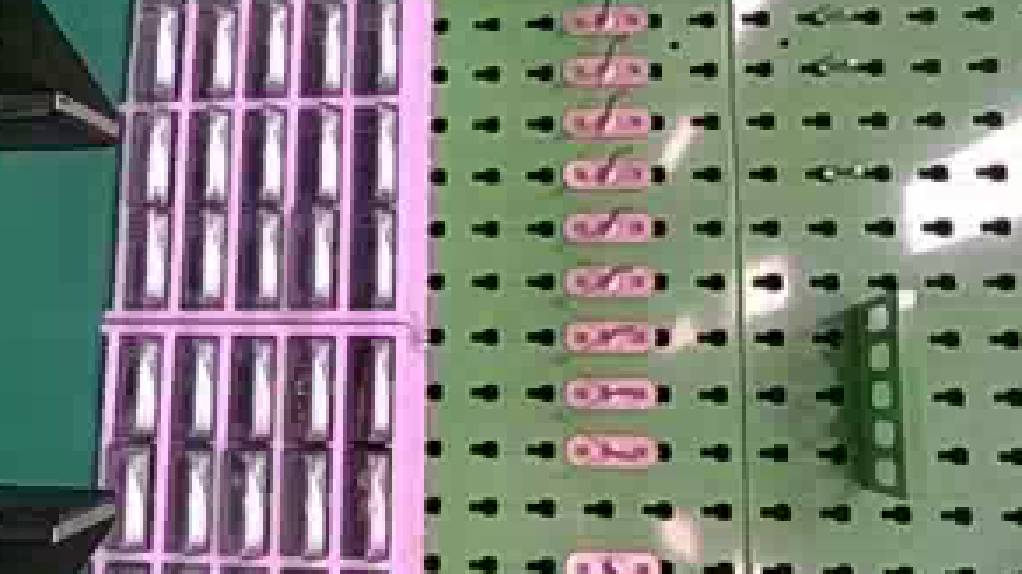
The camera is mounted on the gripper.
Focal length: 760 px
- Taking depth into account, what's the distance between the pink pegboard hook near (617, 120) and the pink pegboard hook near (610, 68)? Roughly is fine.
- It comes to 5cm.
